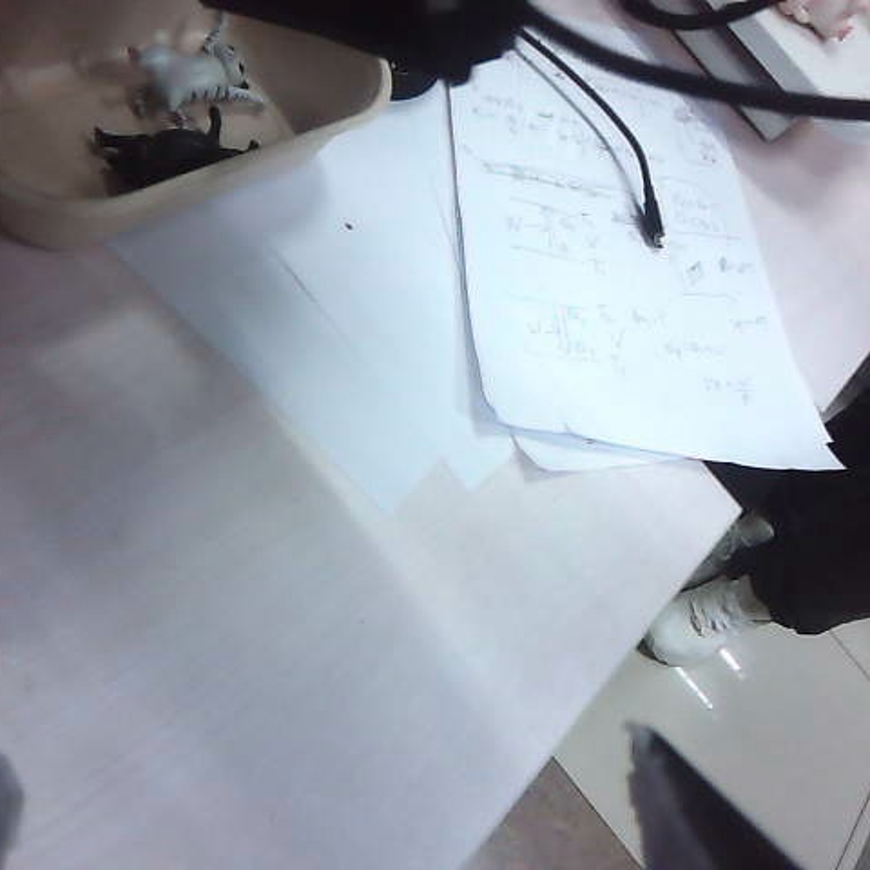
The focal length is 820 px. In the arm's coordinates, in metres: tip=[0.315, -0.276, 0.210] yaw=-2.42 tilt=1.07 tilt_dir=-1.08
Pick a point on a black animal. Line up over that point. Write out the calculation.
Black animal: at (144, 162)
Spot straight below the gripper: (114, 849)
Error right in the picture ≈ -0.035 m, after correcting for the viewing angle (in raw pixels, the point is right of the landing spot)
Error up in the picture ≈ 0.243 m
Picture right, in the arm's axes = (cos(yaw), sin(yaw)) = (cos(-2.42), sin(-2.42)) = (-0.751, -0.661)
Picture up, in the arm's axes = (-sin(yaw), cos(yaw)) = (0.661, -0.751)
Move = error right × picture right + error up × picture up = -0.035 × (-0.751, -0.661) + 0.243 × (0.661, -0.751) = (0.187, -0.159) m
New position = tip + move = (0.315, -0.276) + (0.187, -0.159) = (0.502, -0.435) m
Length of the move = √(0.187² + (-0.159)²) = 0.245 m
Lined up before moving (within 0.02 m)? 0.245 ≥ 0.02, so no
